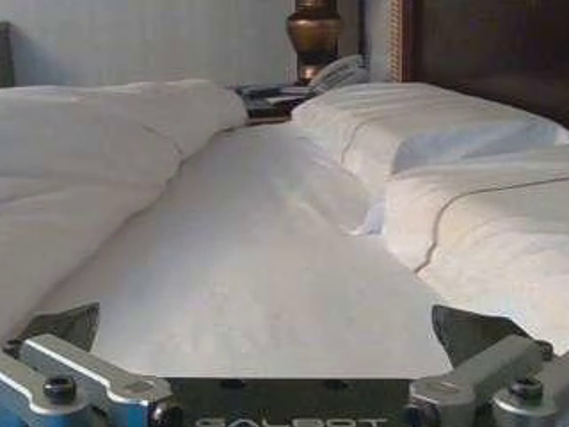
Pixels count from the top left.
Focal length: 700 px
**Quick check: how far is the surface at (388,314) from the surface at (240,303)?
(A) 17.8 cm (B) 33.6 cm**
(A) 17.8 cm

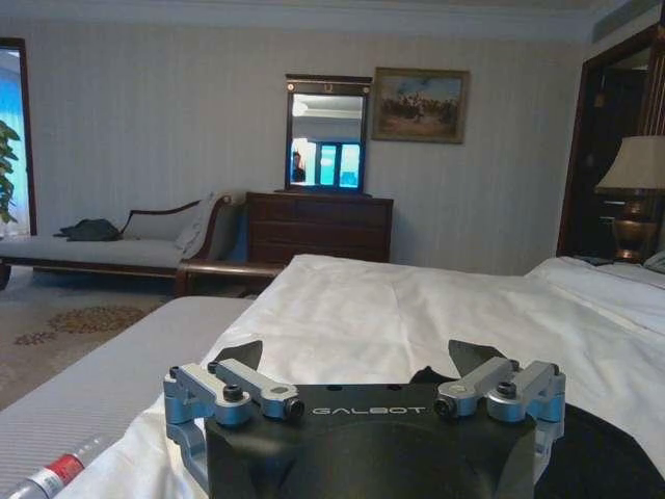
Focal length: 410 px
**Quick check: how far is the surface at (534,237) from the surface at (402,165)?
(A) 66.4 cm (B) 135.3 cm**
(B) 135.3 cm

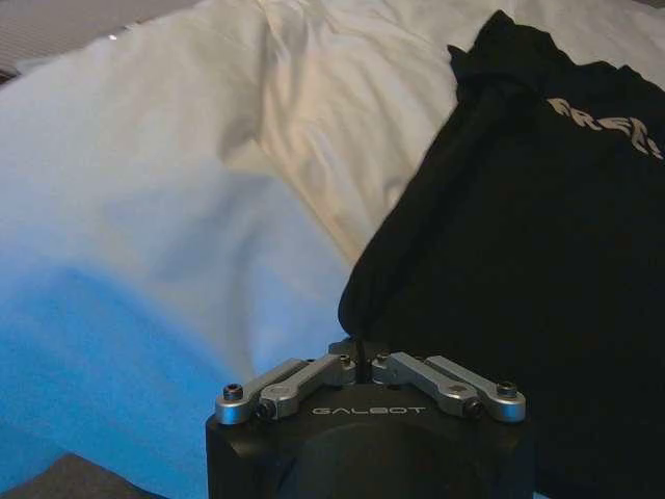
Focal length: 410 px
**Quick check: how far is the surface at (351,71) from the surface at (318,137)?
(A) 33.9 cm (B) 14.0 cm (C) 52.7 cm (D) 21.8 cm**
(B) 14.0 cm

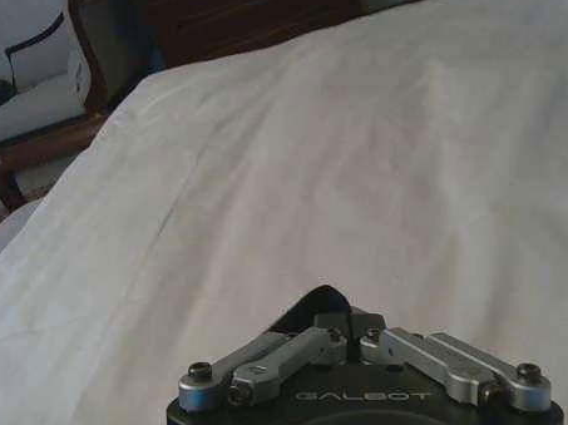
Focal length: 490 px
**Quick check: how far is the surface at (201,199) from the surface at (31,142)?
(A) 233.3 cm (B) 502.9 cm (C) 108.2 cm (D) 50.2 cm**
(C) 108.2 cm

